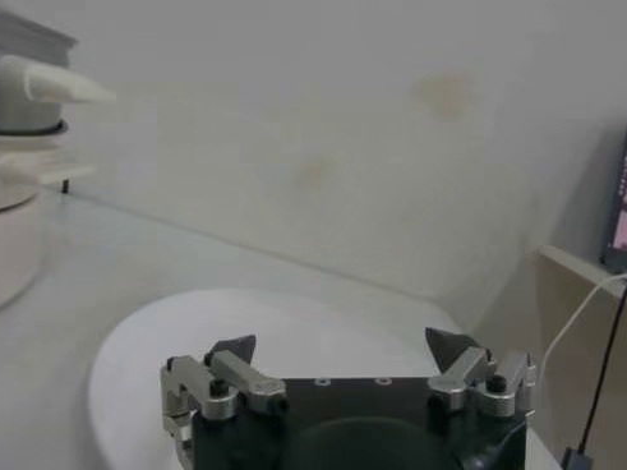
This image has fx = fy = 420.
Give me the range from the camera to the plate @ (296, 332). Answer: 441mm
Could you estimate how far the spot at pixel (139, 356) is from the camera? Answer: 321mm
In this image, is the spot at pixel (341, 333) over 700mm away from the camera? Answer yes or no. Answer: No
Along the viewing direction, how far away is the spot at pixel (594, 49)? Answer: 633mm
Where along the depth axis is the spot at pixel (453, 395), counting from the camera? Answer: 145mm
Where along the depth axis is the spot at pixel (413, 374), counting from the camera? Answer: 430mm
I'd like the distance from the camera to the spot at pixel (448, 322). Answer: 652mm
